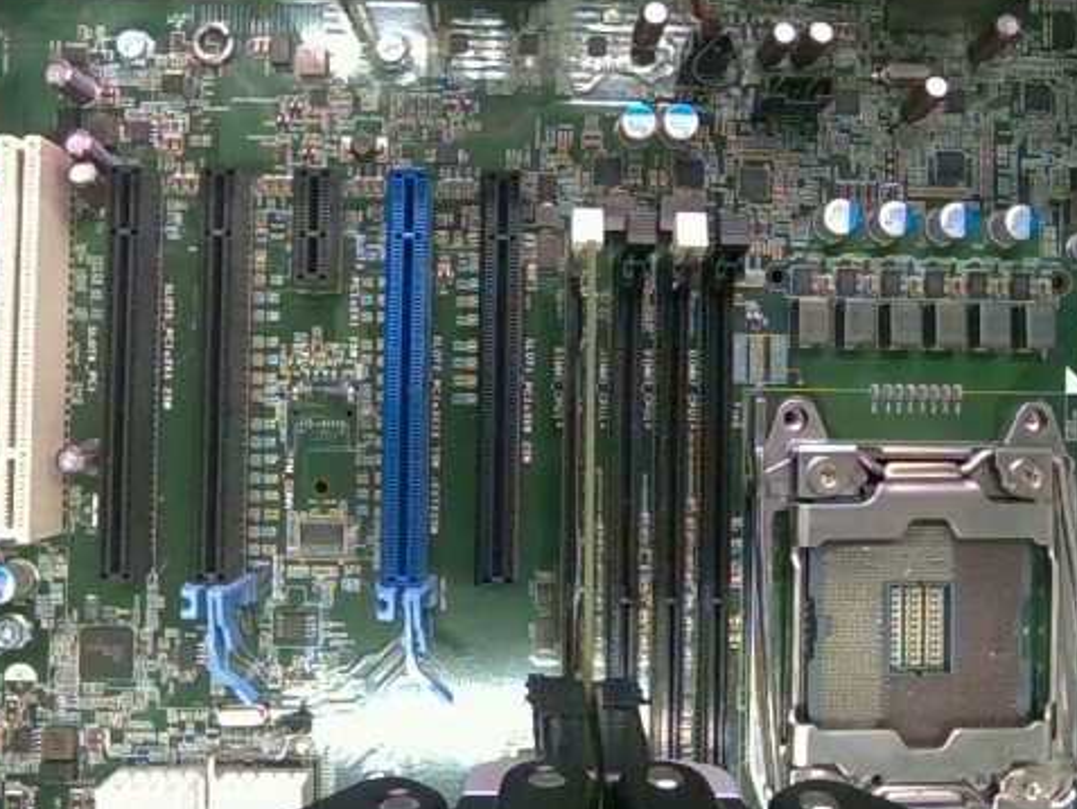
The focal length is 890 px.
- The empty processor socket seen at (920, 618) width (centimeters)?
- 5cm.
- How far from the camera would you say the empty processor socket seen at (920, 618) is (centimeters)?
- 20cm.
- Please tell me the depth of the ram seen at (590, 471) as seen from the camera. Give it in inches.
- 8in.
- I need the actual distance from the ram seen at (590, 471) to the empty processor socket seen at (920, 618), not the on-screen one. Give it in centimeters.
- 8cm.
